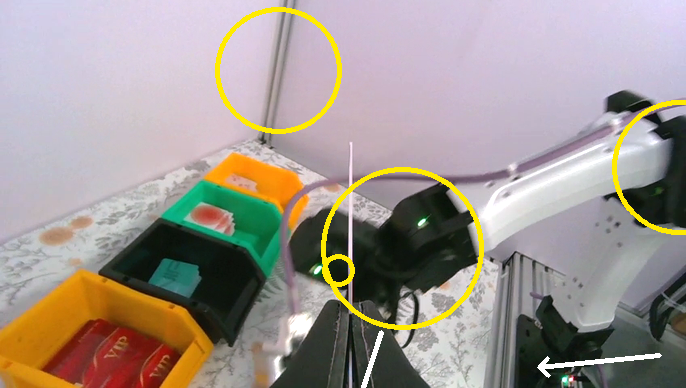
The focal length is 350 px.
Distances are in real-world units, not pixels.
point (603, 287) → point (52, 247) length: 76.3 cm
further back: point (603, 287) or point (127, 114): point (127, 114)
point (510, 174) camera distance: 32.0 cm
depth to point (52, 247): 51.9 cm
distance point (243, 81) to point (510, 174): 68.1 cm
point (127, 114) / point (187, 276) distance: 30.0 cm
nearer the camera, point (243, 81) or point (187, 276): point (187, 276)
